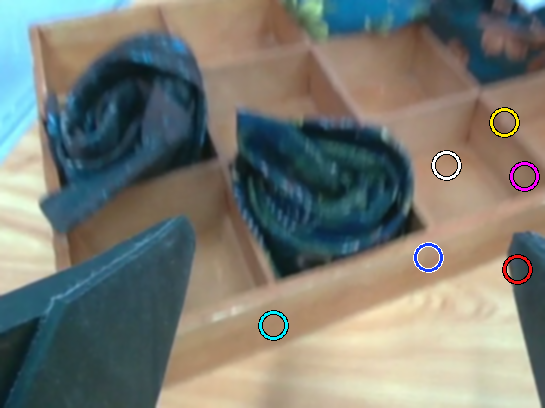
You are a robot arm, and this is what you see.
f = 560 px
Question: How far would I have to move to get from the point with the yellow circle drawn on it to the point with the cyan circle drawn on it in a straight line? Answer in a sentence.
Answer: In the real scene, the point with the yellow circle drawn on it and the point with the cyan circle drawn on it are separated by 18.2 centimeters, point to point.

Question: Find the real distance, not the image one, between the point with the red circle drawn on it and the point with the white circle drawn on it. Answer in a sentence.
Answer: The direct distance between the point with the red circle drawn on it and the point with the white circle drawn on it works out to 22.9 centimeters.

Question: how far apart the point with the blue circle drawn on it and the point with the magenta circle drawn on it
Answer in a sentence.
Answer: The Euclidean distance from the point with the blue circle drawn on it to the point with the magenta circle drawn on it measures 9.3 centimeters.

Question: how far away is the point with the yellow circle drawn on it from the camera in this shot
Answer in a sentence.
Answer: The camera sees the point with the yellow circle drawn on it at a depth of 31.9 centimeters.

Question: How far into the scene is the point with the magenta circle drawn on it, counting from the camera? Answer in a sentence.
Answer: The camera is separated from the point with the magenta circle drawn on it by 31.7 centimeters.

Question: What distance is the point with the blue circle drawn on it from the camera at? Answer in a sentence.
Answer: From the lens, the point with the blue circle drawn on it is about 27.8 centimeters away.

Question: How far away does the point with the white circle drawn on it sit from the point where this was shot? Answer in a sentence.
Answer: Judging by eye, the point with the white circle drawn on it is 35.6 centimeters from the camera.

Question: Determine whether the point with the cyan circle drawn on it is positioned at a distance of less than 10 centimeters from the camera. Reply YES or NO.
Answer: NO.

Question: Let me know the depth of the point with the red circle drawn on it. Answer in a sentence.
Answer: The photo places the point with the red circle drawn on it at a depth of 13.7 centimeters.

